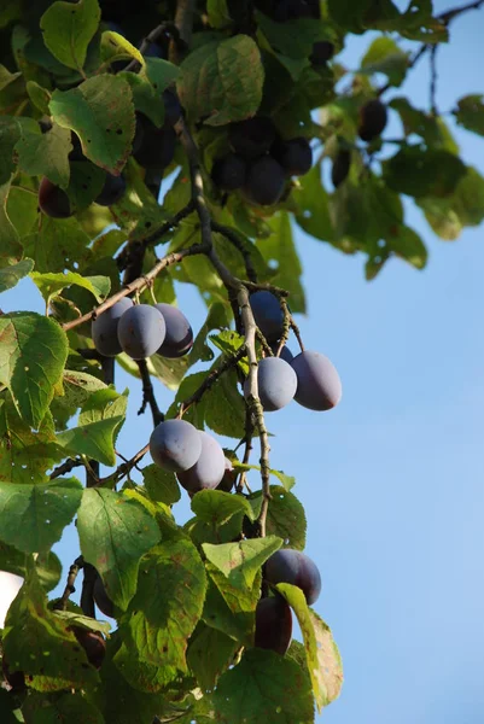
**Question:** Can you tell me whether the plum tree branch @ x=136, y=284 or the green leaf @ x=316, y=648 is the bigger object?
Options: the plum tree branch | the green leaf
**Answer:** the plum tree branch

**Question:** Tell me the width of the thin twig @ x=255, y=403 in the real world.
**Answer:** 0.8 cm

